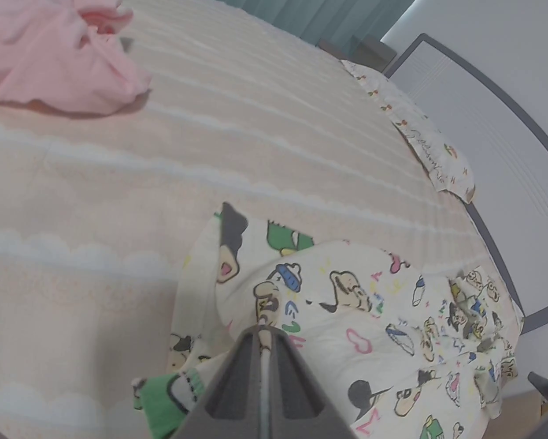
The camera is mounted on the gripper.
camera-nearest of the point at x=456, y=323 and the point at x=89, y=86: point at x=89, y=86
the point at x=247, y=55 camera depth (millimeters): 388
the point at x=381, y=290 minus the point at x=165, y=204 depth (millimeters): 28
sensor-to-point at x=171, y=315 distance (millimeters): 110
viewer distance to the point at x=60, y=266 (millimeters): 89
Distance (the point at x=89, y=86, the point at x=171, y=315) (millimeters): 170
point-to-point distance the point at x=381, y=290–the point at x=165, y=204 (millimeters): 173
